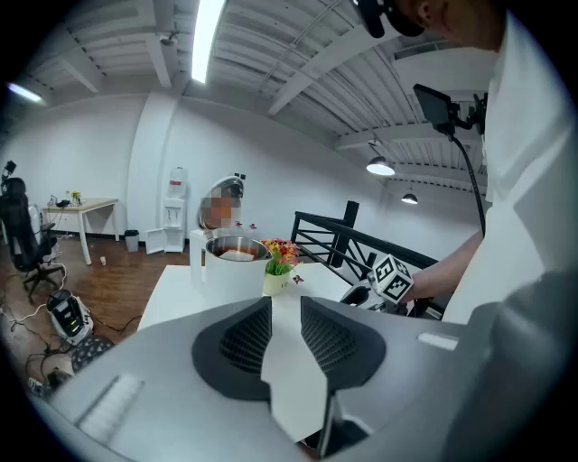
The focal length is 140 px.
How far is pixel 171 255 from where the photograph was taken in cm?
169.9

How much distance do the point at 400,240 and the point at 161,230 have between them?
651.7 centimetres

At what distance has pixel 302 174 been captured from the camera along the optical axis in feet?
9.63

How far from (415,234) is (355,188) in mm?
2730

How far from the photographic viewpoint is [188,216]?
210.9 centimetres

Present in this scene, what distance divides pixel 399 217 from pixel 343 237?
3688mm

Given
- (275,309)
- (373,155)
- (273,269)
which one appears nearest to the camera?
(275,309)

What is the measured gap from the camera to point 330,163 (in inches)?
126.97

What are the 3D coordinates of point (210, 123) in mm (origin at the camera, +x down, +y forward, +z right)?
(-1871, 1813, -1351)

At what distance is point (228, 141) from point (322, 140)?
2.17 meters

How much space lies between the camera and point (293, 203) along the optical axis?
3008mm

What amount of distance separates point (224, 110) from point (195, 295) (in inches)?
114.33

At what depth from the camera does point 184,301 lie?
0.32 metres

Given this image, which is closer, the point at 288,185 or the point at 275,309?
the point at 275,309

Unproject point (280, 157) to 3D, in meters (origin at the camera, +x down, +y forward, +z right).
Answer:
(-1.506, 2.605, -0.169)

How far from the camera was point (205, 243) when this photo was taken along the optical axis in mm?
269

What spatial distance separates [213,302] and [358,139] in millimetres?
3667

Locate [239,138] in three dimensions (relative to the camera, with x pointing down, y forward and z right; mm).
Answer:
(-1687, 2140, -893)

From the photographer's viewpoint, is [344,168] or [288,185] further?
[344,168]

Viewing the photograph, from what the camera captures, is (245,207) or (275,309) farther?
(245,207)

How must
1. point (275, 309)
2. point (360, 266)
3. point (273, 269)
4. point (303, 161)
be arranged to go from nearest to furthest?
point (275, 309)
point (273, 269)
point (360, 266)
point (303, 161)

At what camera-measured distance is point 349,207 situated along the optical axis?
7.421ft

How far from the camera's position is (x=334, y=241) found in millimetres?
2283
